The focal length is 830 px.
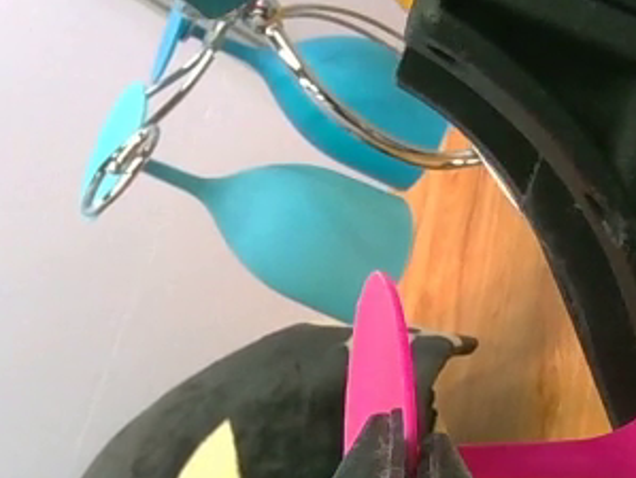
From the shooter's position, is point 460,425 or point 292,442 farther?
point 460,425

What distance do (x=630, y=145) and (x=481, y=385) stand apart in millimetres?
565

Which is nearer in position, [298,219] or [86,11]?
[298,219]

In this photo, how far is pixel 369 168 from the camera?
52.5 cm

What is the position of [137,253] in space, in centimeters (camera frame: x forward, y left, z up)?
(87.5, 18.1, -1.7)

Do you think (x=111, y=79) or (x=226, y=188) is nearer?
(x=226, y=188)

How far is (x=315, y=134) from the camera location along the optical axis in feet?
1.72

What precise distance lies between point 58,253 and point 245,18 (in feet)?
1.63

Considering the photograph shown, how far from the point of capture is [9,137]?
2.822 feet

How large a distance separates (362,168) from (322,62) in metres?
0.07

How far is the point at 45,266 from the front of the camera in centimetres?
82.3

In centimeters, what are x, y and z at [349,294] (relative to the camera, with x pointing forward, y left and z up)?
(48.3, -1.9, -3.2)

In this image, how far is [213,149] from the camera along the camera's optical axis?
3.192 ft

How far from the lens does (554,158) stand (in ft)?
0.41

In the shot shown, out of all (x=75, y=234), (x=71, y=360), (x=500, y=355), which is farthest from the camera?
(x=75, y=234)

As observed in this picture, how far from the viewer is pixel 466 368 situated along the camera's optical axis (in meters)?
0.69

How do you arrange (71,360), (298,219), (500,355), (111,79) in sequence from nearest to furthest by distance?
(298,219)
(500,355)
(71,360)
(111,79)

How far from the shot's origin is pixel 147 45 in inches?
38.73

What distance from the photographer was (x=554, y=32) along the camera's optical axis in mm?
114

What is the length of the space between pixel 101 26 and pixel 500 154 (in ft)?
2.81

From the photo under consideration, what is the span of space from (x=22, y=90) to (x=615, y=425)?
0.81 m

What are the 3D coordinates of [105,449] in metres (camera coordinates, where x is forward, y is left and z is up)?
(0.592, 0.149, -0.149)

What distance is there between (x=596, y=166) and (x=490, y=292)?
2.010 feet
